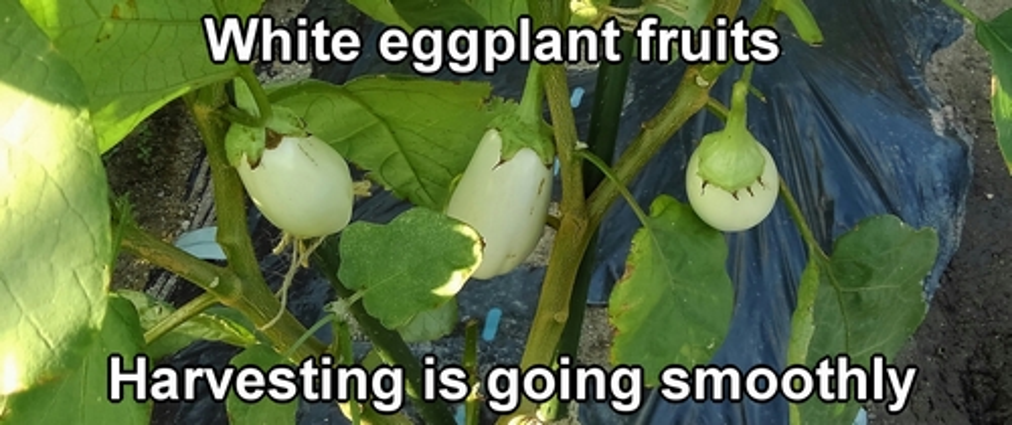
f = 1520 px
Does the green leaf near (x=397, y=128) measure less than 10 centimeters from side to side?
yes
Would a 2 centimeters slot accommodate the green calyx near (x=731, y=150) widthwise?
no
What's your best estimate of how long the green calyx near (x=731, y=150) is (cm)? Leave out the unit.
5.1
I'm curious how wide the green stem near (x=239, y=233) is. In cm, please. Leave out the unit.
1.5
In the real world, how long is the white eggplant fruit near (x=502, y=203) (cm)? Leave out the unit.
7.2
Find the true width of the white eggplant fruit near (x=502, y=203). In cm, please. Leave out the unit.
5.1
How far does the camera sit from the green stem near (x=239, y=233) (cm)? Leave out the unit.
71.1
